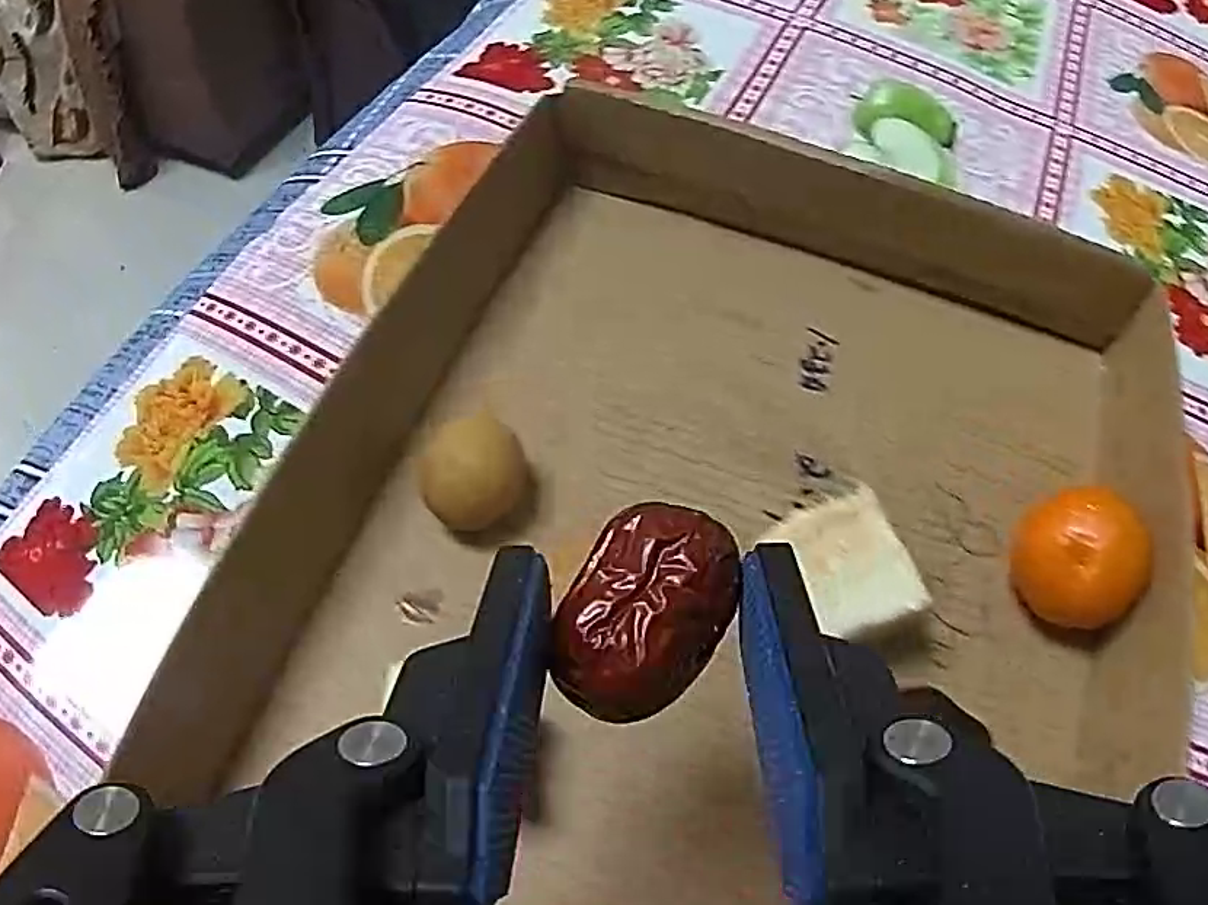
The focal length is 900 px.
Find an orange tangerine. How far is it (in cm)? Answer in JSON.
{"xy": [1080, 559], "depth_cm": 19.3}
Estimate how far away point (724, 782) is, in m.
0.18
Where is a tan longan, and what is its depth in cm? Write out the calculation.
Pixel: (472, 467)
Edge pixels: (422, 501), (526, 455)
Size in the image = sqrt((526 - 422)^2 + (501 - 455)^2) = 114 px
Real size ≈ 2.7 cm
Distance = focal length * real size / size in the image = 900 * 2.7 / 114 = 21.3 cm
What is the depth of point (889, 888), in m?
0.06
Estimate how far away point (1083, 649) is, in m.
0.20
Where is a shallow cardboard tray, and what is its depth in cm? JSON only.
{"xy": [840, 217], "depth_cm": 27.3}
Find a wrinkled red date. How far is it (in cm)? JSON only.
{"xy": [646, 613], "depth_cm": 11.3}
